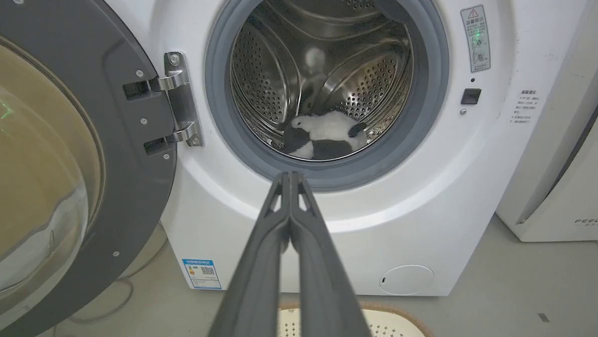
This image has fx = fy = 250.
> How far is pixel (557, 33) from me, looking through this camera in centimeters?
~27.7 centimetres
> Hey, which is nearer the camera, pixel (354, 270) or pixel (116, 228)?
pixel (116, 228)
> Looking at this photo, what's the depth of pixel (454, 281) in centimeters?
~52.9 centimetres
> checking depth order, pixel (550, 314) or pixel (79, 235) nearer the camera?
pixel (79, 235)
> Would you say the plush toy seen at (324, 136) sits under 30 centimetres away from the camera? Yes or no?
no
